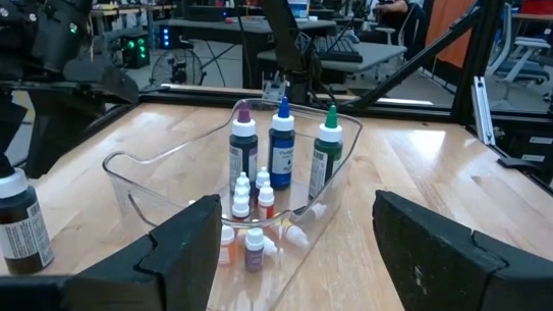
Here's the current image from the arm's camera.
gap fingertips the black-capped bottle at 11,200 ... 10.7 in
